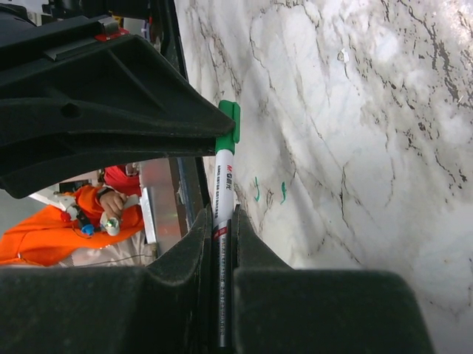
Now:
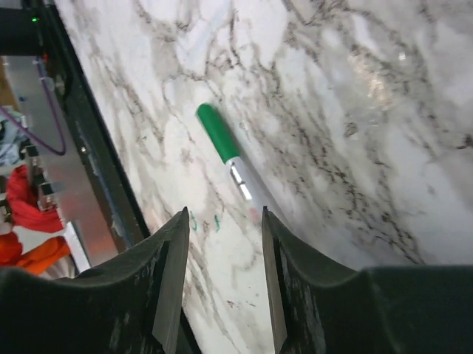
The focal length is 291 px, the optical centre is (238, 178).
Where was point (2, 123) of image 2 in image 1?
hidden
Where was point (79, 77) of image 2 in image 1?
[174, 37]
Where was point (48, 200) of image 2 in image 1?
[133, 166]
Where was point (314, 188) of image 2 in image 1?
[441, 139]
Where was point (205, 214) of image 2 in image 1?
[272, 181]
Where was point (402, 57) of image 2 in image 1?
out of view
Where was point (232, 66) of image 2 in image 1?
out of view
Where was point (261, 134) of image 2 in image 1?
[366, 64]
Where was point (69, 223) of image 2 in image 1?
[145, 188]
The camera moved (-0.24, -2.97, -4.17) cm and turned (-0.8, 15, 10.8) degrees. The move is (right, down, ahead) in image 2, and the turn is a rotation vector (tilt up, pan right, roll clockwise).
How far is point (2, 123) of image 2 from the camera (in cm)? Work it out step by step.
Match in image 1: hidden, so can't triangulate
Depth ≈ 177.7 cm
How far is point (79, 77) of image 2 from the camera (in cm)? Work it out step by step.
Match in image 1: (174, 37)
Lens distortion: small
Corrected for the turn = (174, 37) rotated by (0.8, -15, -10.8) degrees = (56, 40)
Shift in y = 40 - 77 = -37 px
Pixels from centre = 40 - 178 = -138 px
Depth = (focal length × move down - pixels from centre × move ahead) / shift = (291 × (-2.97) - (-138) × (-4.17)) / (-37) = (-864.27 - 575.46) / (-37) = -1439.73 / (-37) = 38.9 cm
